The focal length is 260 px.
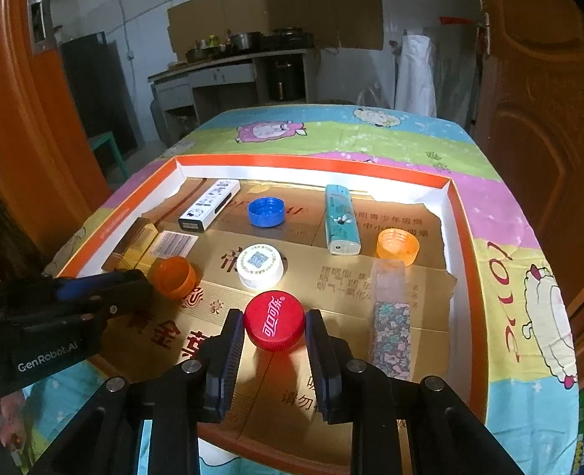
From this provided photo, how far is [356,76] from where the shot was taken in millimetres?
1664

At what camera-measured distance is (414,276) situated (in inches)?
6.32

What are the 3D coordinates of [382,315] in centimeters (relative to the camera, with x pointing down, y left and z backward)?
(4.0, -4.7, -12.5)

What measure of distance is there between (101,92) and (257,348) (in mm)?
2967

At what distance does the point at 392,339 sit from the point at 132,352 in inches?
6.32

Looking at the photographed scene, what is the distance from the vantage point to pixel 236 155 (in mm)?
257

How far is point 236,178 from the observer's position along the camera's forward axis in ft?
0.90

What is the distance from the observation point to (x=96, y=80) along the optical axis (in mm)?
1673

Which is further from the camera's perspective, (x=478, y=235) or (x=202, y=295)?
(x=478, y=235)

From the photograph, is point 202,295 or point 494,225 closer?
point 202,295

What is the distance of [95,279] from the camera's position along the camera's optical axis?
0.465 ft

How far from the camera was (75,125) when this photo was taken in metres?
0.23

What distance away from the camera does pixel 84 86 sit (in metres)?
1.58

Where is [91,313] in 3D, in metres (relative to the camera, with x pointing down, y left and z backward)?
(0.037, 0.099, -0.096)

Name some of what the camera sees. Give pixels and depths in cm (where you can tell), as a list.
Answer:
- red cap (275, 325): 11.5 cm
- white cap (259, 271): 16.0 cm
- blue cap (265, 211): 21.7 cm
- white lighter (210, 205): 21.8 cm
- clear floral lighter (391, 313)
- teal lighter (340, 219): 18.9 cm

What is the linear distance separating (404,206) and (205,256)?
17.7cm

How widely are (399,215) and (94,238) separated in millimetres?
276
